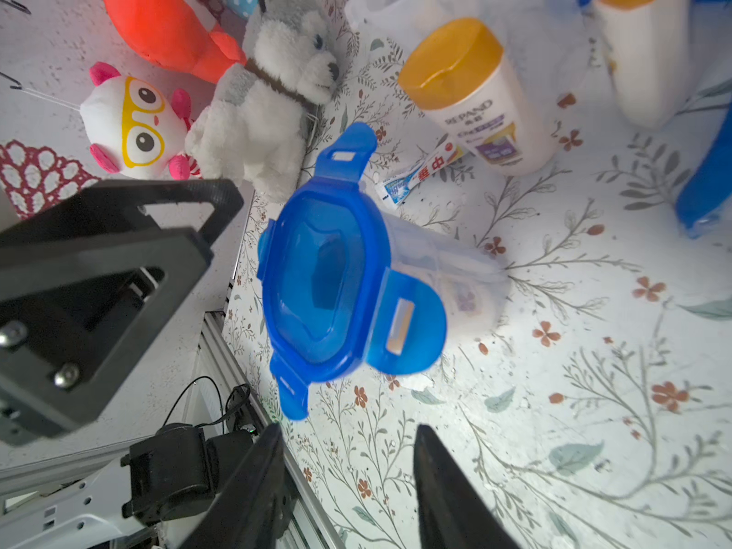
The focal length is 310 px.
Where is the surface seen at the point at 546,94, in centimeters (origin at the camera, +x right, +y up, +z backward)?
(12.2, 11.4, -21.4)

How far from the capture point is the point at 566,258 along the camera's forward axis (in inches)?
7.85

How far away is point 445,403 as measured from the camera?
0.248 m

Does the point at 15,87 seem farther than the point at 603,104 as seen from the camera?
Yes

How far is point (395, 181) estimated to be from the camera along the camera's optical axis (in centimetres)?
28.3

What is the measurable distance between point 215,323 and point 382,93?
1.731 feet

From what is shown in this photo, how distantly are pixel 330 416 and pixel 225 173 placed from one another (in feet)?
0.936

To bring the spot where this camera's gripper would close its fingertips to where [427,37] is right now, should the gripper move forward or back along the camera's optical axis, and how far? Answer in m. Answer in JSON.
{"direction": "forward", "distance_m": 0.041}

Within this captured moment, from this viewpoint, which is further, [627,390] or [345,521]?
[345,521]

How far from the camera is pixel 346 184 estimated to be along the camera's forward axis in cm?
12.8

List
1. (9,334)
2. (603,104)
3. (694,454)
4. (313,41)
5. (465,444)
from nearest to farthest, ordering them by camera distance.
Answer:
(9,334)
(694,454)
(603,104)
(465,444)
(313,41)

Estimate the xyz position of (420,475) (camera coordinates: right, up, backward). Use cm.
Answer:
(1.5, -5.3, -8.9)

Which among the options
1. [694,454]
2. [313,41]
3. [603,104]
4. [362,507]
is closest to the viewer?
[694,454]

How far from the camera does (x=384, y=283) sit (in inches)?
4.33

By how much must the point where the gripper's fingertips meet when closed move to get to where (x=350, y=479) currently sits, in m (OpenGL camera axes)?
(-0.012, -0.145, -0.218)

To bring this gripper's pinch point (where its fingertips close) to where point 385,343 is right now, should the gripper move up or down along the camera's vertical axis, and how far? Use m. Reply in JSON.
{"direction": "up", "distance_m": 0.027}

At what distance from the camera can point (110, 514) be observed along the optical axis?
30.1cm

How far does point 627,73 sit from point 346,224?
135 mm

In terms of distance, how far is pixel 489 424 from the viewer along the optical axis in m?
0.224

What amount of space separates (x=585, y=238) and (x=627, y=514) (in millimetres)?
141

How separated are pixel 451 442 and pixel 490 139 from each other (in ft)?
0.664

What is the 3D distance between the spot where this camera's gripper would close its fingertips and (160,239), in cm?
8.9

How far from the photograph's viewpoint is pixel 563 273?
200 mm

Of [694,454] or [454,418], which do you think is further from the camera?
[454,418]

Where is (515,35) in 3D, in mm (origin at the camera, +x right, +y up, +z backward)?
(110, 165, -231)

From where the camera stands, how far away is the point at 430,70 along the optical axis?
135 millimetres

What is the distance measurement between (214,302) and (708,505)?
2.292ft
